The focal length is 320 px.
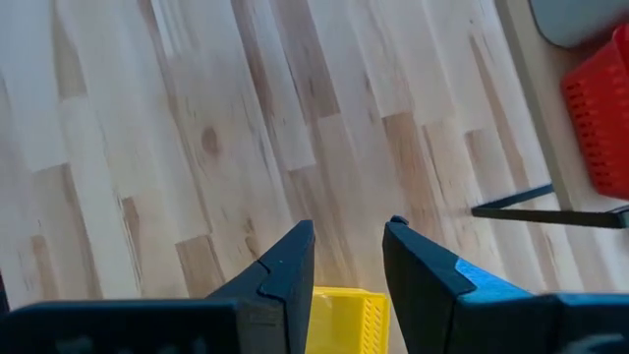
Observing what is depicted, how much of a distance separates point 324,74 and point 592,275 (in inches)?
15.93

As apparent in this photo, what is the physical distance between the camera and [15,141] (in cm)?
35.1

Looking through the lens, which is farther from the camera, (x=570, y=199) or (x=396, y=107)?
(x=396, y=107)

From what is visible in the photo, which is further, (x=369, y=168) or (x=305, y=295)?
(x=369, y=168)

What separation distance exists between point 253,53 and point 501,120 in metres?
0.310

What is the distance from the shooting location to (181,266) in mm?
355

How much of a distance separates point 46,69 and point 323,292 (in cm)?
39.6

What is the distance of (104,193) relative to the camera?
354 mm

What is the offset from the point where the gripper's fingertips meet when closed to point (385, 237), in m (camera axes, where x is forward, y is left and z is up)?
(-0.009, -0.010, 0.000)

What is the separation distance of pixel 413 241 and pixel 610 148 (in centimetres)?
20.4

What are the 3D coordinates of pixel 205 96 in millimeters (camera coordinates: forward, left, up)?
(367, 131, 93)

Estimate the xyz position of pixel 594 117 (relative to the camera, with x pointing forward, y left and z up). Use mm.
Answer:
(210, -183, 40)

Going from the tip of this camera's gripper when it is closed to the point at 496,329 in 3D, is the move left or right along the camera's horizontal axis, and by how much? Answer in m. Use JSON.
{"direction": "right", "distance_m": 0.017}

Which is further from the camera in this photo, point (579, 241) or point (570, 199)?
point (579, 241)

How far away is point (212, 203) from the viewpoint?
36.1 centimetres

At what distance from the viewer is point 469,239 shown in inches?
14.85

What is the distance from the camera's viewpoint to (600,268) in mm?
384

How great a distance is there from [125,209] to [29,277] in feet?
0.405

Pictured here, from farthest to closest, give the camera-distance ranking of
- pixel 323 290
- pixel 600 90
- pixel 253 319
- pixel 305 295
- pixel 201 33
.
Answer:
pixel 201 33 > pixel 323 290 > pixel 600 90 > pixel 305 295 > pixel 253 319

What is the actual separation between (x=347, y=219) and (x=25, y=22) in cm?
42.9

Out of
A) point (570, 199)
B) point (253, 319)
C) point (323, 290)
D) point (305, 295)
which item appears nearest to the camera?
point (253, 319)

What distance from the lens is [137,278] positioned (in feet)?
1.154

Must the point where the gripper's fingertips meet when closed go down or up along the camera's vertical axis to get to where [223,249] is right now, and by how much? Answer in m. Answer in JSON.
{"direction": "down", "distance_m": 0.063}

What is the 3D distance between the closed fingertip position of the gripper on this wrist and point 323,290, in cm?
25.4

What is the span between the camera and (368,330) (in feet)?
1.090

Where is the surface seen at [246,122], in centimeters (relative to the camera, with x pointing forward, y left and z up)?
(36.9, 8.5, 6.3)

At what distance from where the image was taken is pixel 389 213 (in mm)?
373
